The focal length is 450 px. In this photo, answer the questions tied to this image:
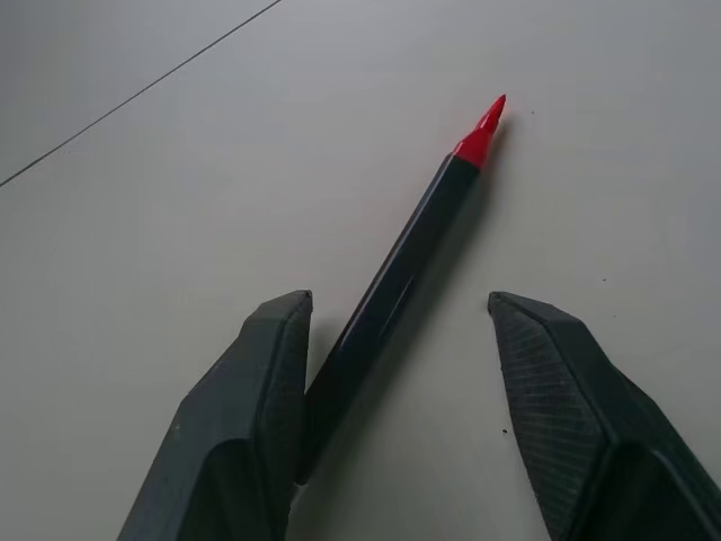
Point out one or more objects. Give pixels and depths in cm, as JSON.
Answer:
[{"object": "marker", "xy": [406, 272], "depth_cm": 10.1}]

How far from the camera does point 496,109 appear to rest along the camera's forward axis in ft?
0.389

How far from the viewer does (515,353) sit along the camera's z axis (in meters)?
0.089

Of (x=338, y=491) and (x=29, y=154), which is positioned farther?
(x=29, y=154)

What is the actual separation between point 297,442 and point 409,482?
2.5 centimetres

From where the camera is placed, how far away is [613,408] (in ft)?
0.198

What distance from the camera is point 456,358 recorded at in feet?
0.327

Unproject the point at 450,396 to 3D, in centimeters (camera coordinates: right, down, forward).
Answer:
(1.9, 2.7, 9.6)

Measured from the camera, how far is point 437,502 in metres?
0.087

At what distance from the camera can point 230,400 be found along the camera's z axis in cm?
6.3

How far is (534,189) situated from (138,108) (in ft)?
0.450

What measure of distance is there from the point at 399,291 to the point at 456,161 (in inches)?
1.43

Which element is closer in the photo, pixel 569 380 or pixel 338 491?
pixel 569 380

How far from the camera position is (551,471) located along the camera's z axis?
7.0cm

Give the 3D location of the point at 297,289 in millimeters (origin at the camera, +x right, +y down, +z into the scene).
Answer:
(-16, 4, 111)

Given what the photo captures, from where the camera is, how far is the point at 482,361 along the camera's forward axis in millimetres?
98

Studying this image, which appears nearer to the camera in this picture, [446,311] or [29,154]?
[446,311]

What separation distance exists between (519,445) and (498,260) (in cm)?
4.3
